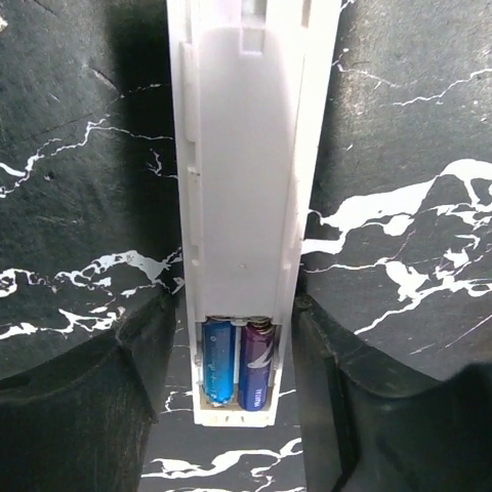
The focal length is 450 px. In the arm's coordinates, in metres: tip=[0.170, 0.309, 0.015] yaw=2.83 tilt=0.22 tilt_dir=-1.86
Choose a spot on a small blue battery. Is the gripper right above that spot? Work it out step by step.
Small blue battery: at (217, 330)
Spot straight below the gripper: (229, 303)
Gap right in the picture ≈ -0.003 m
Gap up in the picture ≈ 0.009 m (as if seen from straight overhead; perspective puts the point's pixel below the landing spot)
Picture right, in the arm's axes = (cos(yaw), sin(yaw)) = (cos(2.83), sin(2.83)) = (-0.952, 0.307)
Picture up, in the arm's axes = (-sin(yaw), cos(yaw)) = (-0.307, -0.952)
Move = gap right × picture right + gap up × picture up = -0.003 × (-0.952, 0.307) + 0.009 × (-0.307, -0.952) = (0.000, -0.009) m
Goal = tip + move = (0.170, 0.309) + (0.000, -0.009) = (0.170, 0.300) m
Length of the move = √(0.000² + (-0.009)²) = 0.009 m
Lined up (within 0.02 m)? 0.009 < 0.02, so yes
